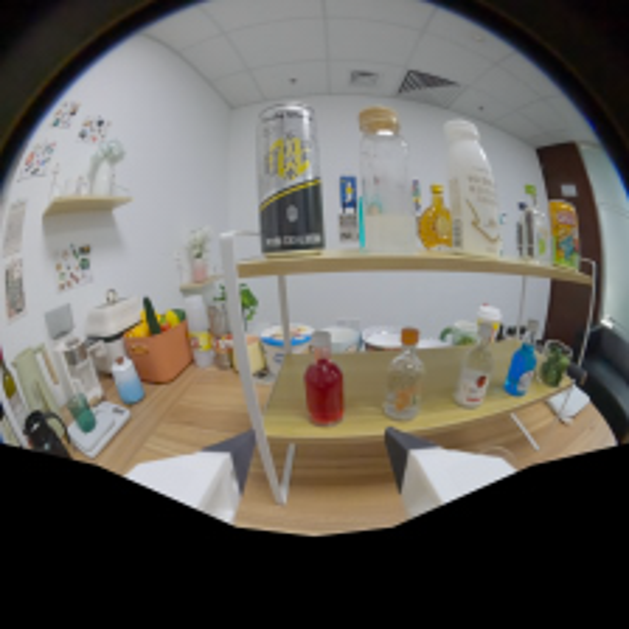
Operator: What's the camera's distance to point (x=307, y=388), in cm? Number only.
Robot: 23.1
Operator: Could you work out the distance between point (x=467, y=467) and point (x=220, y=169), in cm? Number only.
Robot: 217.6
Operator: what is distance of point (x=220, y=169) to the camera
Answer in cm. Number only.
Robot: 163.7
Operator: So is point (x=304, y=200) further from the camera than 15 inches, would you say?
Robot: No
